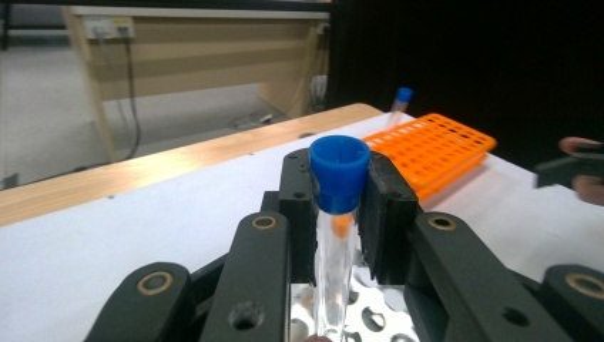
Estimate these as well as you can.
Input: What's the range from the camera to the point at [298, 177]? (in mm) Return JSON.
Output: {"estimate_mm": 91}
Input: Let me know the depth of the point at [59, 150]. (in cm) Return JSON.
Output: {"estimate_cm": 161.2}
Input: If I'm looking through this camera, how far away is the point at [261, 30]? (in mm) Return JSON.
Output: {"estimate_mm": 1629}
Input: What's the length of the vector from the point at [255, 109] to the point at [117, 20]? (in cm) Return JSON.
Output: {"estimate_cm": 111.1}
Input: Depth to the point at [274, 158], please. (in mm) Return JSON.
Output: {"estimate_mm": 486}
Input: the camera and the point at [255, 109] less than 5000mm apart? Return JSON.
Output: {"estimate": true}
